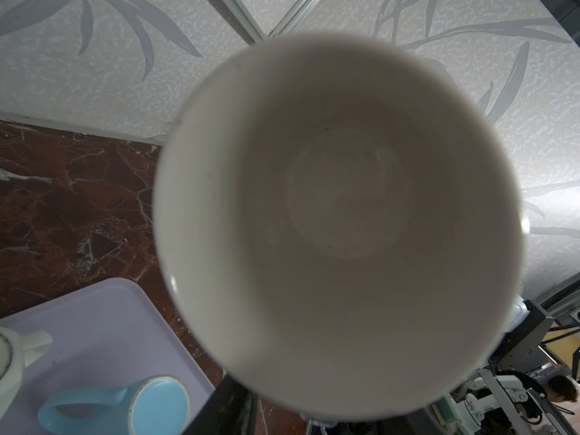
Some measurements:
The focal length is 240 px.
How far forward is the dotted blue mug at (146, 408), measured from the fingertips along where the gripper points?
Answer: The dotted blue mug is 6.3 centimeters ahead.
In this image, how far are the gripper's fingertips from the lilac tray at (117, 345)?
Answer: 35.7 centimeters, roughly.
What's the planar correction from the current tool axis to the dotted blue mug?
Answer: It needs 14.7 centimeters to the left and 15.3 centimeters down.
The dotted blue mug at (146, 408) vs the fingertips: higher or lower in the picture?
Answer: In the picture, the dotted blue mug at (146, 408) appears lower than the fingertips.
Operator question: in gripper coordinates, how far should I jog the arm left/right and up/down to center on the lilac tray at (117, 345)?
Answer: The sideways and vertical offset from the gripper's axis to the lilac tray at (117, 345) is 25.4 centimeters to the left and 19.6 centimeters down.
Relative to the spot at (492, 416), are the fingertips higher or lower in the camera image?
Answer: The fingertips are higher in the camera image.
